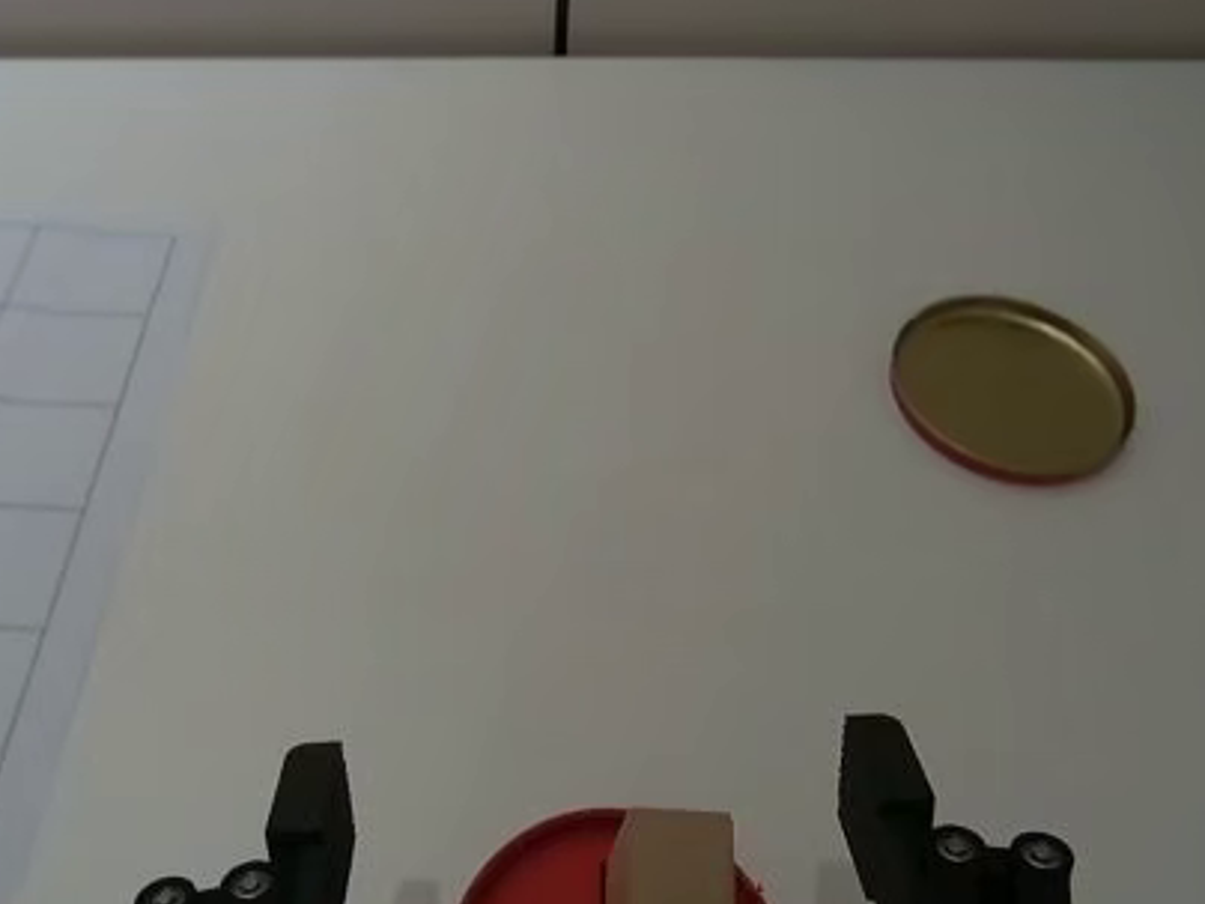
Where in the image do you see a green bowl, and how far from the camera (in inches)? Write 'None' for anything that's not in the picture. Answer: None
How far does the camera sit from the flat gold disc? Answer in inches. Write 'None' for anything that's not in the picture. Answer: 13.0 inches.
